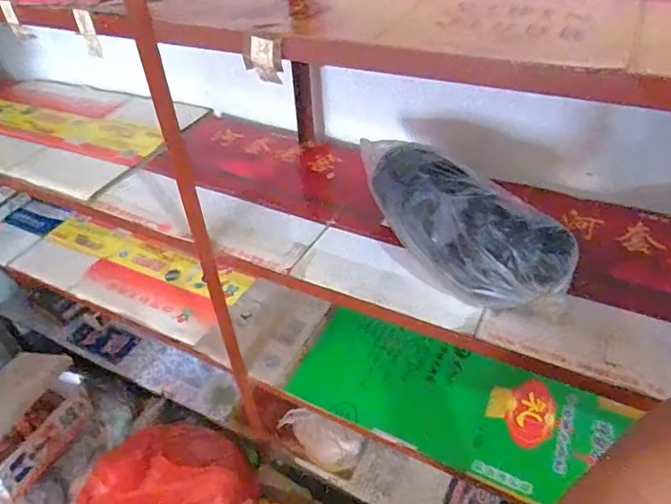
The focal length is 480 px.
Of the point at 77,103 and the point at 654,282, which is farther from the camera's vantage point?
the point at 77,103

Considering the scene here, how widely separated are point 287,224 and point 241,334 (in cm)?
32.5

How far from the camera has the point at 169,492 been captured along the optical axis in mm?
889

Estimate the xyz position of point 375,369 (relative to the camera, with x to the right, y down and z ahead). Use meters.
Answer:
(0.072, 0.212, 0.870)

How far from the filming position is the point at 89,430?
3.557 ft

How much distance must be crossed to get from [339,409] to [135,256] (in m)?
0.620

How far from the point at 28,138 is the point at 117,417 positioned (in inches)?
25.45

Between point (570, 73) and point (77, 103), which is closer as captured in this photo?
point (570, 73)

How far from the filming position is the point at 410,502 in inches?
37.70

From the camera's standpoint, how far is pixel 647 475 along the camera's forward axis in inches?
11.13

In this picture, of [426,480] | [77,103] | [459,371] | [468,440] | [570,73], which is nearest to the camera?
[570,73]

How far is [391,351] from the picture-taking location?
0.889 metres

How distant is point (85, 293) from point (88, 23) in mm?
668

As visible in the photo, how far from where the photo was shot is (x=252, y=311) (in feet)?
3.185

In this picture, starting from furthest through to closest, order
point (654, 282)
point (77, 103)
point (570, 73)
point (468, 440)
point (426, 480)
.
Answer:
point (77, 103), point (426, 480), point (468, 440), point (654, 282), point (570, 73)

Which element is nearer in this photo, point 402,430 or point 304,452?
point 402,430

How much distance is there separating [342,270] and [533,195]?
331 millimetres

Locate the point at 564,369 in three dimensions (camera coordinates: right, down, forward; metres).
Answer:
(0.234, 0.120, 0.493)

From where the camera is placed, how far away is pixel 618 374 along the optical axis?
48.6 centimetres

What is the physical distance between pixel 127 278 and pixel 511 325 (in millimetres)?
843

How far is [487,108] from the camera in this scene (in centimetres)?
75.4

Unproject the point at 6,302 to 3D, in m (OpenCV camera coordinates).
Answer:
(-0.977, 0.150, 1.416)

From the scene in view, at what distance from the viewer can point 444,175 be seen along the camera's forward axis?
1.906 ft
